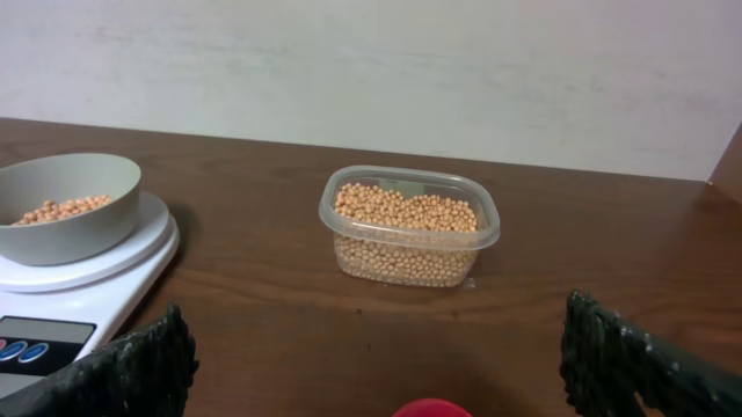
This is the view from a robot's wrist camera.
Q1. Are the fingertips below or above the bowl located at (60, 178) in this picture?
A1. Below.

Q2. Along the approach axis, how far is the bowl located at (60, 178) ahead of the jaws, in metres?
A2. About 0.242 meters.

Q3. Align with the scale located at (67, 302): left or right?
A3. Left.

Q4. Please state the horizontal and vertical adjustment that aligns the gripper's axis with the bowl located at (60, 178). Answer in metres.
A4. Left 0.278 meters and down 0.046 meters.

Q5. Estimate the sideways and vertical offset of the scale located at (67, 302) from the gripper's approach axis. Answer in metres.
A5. Left 0.222 meters and down 0.107 meters.

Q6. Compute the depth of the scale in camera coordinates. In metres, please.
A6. About 0.274 meters.

